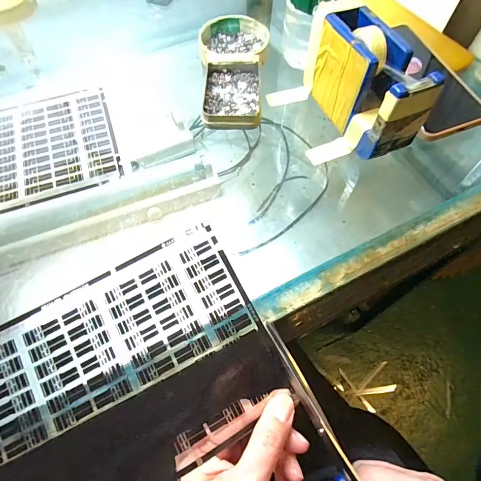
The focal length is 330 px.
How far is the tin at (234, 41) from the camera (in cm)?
39.0
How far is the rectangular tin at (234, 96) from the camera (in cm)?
35.2
